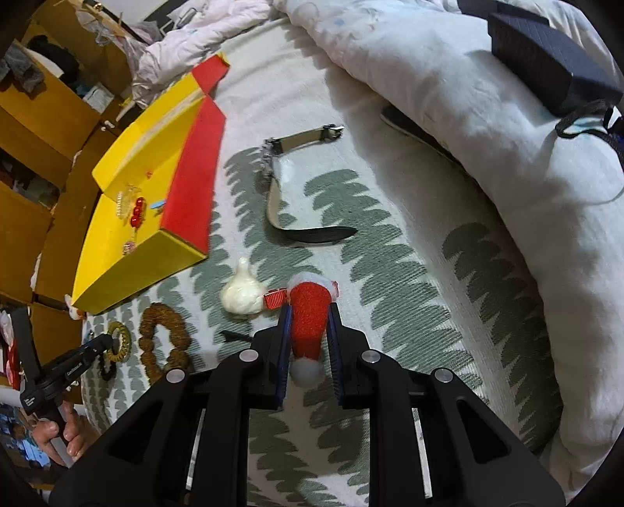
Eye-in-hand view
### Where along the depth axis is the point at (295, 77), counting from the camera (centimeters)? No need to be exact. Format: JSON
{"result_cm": 29}

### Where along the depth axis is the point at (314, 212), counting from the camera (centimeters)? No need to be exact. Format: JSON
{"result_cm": 19}

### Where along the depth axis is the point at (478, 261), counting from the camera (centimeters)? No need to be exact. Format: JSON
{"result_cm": 13}

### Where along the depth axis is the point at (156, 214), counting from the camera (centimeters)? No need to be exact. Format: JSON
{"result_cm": 28}

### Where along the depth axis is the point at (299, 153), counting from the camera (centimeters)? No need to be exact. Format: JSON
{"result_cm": 22}

